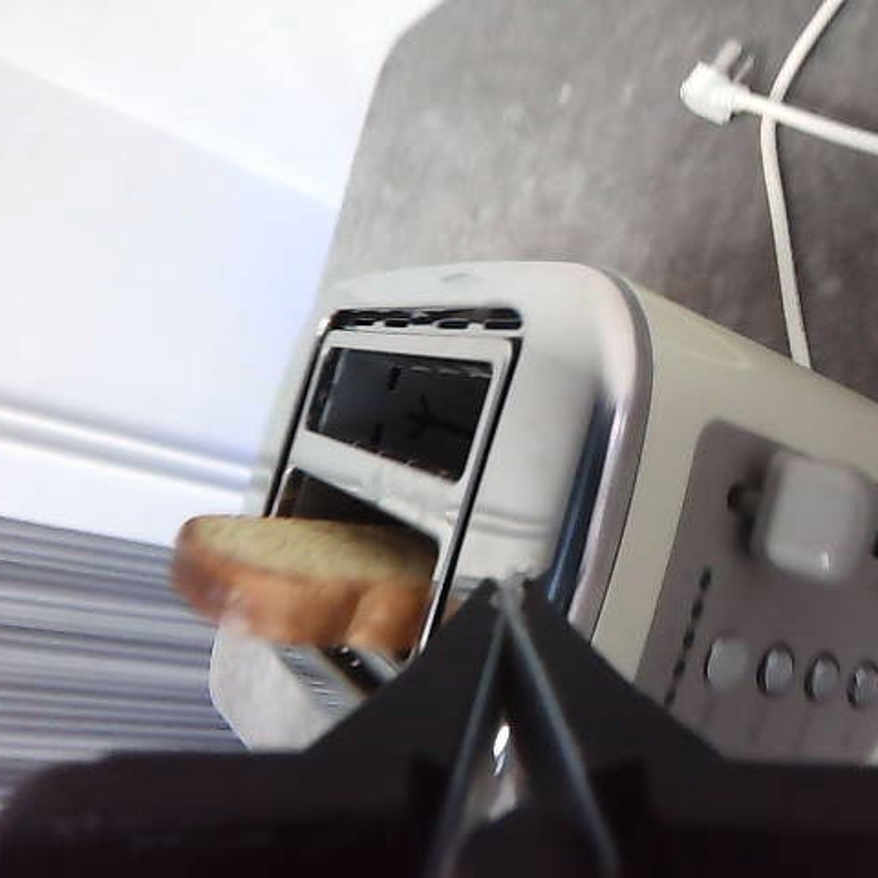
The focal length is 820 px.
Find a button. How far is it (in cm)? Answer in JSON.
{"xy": [776, 670], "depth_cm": 22.8}
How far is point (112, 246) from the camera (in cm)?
135.3
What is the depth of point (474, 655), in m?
0.100
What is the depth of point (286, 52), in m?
1.058
